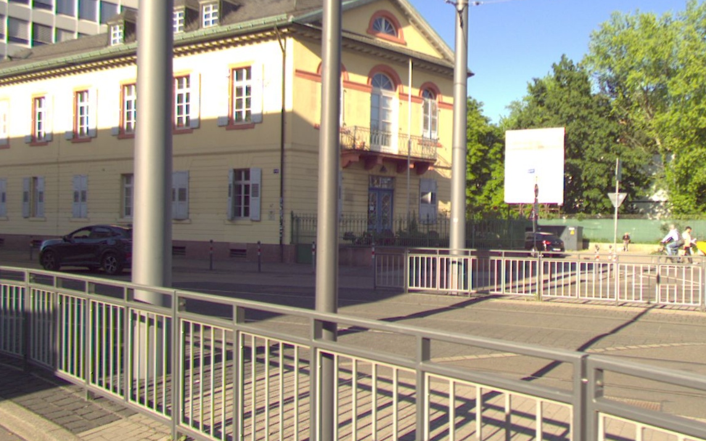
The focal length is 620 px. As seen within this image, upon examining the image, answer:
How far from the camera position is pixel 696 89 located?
45.9m

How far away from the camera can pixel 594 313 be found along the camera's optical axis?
410 inches

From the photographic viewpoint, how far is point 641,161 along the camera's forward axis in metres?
52.8

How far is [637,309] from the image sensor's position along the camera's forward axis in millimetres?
10932

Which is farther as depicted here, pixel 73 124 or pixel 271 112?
pixel 73 124

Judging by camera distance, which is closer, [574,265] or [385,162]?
[574,265]

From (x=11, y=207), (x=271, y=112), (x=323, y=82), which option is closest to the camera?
(x=323, y=82)

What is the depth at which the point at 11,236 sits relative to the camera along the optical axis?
34.7m

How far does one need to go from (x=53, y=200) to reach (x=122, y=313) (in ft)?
81.1

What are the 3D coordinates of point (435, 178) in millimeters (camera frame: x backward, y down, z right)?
(-28804, -1928, 3934)

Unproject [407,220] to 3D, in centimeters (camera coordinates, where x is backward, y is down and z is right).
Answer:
(-2339, -1, 211)

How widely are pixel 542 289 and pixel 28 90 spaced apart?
3167cm

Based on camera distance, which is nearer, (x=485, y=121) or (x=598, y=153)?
(x=598, y=153)

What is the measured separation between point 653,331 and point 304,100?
17854 mm

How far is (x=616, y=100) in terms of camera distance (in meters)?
54.2

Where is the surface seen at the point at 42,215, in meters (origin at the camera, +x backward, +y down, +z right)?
(-33.12, -0.26, -15.65)

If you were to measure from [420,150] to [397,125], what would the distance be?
166cm

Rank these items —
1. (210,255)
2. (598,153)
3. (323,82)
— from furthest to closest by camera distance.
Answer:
(598,153), (210,255), (323,82)

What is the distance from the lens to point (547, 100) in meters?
57.7

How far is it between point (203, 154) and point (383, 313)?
702 inches

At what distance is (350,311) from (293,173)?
13655 mm

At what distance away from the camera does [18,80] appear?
33.9 m

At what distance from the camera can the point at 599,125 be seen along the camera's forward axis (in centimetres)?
5319
